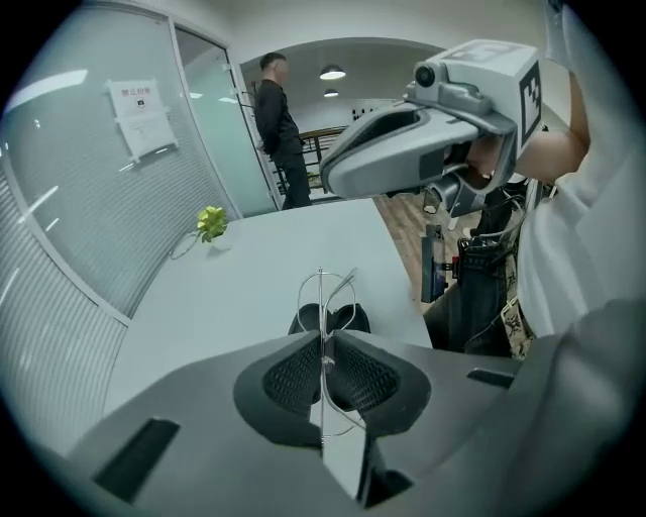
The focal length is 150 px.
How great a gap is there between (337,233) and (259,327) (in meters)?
0.325

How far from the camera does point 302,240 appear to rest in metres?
0.458

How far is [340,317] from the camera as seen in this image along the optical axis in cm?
26.4

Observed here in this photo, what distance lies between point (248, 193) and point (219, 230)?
1.455 metres

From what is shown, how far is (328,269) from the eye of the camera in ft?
1.202

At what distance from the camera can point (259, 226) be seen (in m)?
0.565

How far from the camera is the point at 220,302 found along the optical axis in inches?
13.59

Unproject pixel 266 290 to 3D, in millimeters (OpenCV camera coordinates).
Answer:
(-137, 78, 351)

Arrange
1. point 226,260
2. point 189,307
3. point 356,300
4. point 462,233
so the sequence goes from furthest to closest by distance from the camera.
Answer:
point 462,233
point 226,260
point 189,307
point 356,300

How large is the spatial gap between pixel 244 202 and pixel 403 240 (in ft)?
5.857

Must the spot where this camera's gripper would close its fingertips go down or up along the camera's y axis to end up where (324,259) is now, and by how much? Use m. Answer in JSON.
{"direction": "up", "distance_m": 0.051}

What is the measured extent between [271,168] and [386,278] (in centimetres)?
217.7

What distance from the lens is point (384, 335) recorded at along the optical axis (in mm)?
241

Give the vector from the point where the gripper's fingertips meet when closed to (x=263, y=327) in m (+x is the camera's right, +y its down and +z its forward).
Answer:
(-0.131, 0.090, 0.176)

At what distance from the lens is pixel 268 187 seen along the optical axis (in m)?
1.901

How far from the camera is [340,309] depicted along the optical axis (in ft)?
0.884

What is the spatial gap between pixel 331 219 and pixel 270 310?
13.65 inches

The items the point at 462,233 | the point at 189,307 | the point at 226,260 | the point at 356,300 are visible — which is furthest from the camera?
the point at 462,233

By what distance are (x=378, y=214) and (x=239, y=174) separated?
5.259 feet

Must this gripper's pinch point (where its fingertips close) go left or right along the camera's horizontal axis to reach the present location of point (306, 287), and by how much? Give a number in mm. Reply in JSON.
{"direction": "left", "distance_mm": 48}

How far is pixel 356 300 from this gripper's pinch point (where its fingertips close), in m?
0.200

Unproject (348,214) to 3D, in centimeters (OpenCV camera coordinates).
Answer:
(8.7, -15.3, 51.6)

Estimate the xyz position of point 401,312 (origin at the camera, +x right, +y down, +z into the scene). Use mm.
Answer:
(148, 104, 263)

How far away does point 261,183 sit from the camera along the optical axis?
177.5cm

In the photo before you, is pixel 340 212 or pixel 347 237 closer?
pixel 347 237

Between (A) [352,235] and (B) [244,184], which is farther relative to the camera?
(B) [244,184]

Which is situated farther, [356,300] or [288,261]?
[288,261]
